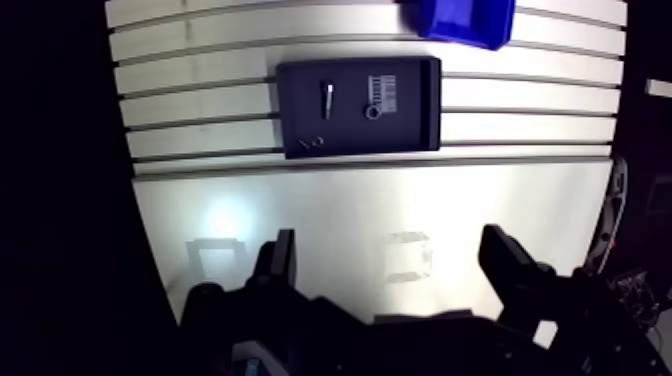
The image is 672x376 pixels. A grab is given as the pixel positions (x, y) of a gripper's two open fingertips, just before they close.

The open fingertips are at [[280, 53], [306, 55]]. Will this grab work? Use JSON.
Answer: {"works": false, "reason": "slips"}

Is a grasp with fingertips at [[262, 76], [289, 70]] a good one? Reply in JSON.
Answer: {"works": false, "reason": "off_balance"}

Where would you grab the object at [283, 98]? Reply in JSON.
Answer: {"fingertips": [[274, 120], [300, 114]]}

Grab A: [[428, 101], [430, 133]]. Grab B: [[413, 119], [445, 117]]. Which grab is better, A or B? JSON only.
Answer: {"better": "B", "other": "too_narrow"}

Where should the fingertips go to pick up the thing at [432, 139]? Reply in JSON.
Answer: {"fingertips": [[414, 103], [444, 102]]}

